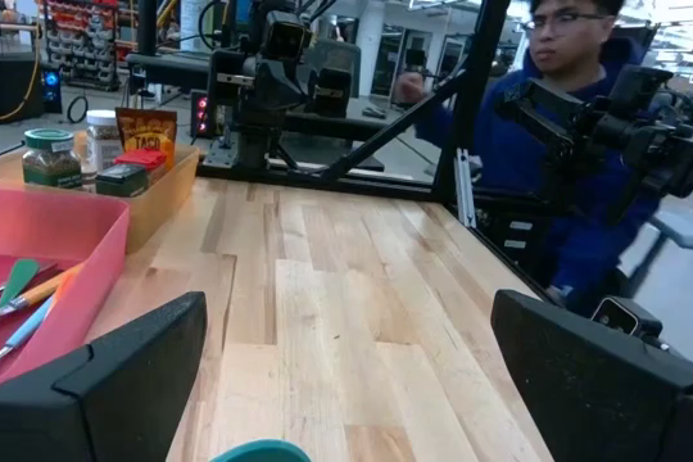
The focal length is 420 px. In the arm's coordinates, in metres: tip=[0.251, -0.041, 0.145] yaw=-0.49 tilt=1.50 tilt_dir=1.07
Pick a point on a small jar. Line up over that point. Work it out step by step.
Small jar: pixel (50, 164)
Spot straight below the gripper: below the picture
Error right in the picture ≈ -0.273 m
Error up in the picture ≈ 0.329 m
Picture right, in the arm's axes = (cos(yaw), sin(yaw)) = (cos(-0.49), sin(-0.49)) = (0.882, -0.471)
Picture up, in the arm's axes = (-sin(yaw), cos(yaw)) = (0.471, 0.882)
Move = error right × picture right + error up × picture up = -0.273 × (0.882, -0.471) + 0.329 × (0.471, 0.882) = (-0.086, 0.419) m
New position = tip + move = (0.251, -0.041) + (-0.086, 0.419) = (0.165, 0.378) m
Distance to move = √((-0.086)² + 0.419²) = 0.428 m
Lined up already (within 0.02 m)? 0.428 ≥ 0.02, so no
